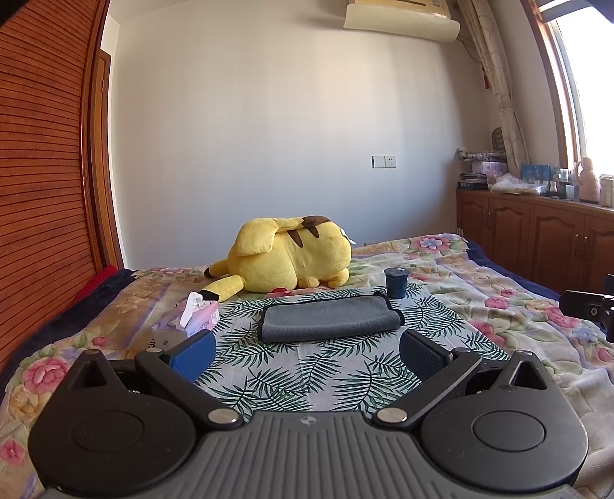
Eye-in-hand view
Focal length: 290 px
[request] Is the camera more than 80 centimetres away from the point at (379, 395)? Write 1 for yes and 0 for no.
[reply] 0
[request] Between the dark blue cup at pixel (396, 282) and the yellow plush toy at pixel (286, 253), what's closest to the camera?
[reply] The dark blue cup sits closer.
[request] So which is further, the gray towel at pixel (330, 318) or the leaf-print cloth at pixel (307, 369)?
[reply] I'd go with the gray towel.
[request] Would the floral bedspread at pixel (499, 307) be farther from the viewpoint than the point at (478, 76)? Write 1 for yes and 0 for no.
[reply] 0
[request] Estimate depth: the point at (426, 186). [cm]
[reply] Depth: 182.5 centimetres.
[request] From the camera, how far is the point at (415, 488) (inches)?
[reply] Somewhere near 1.5 inches.
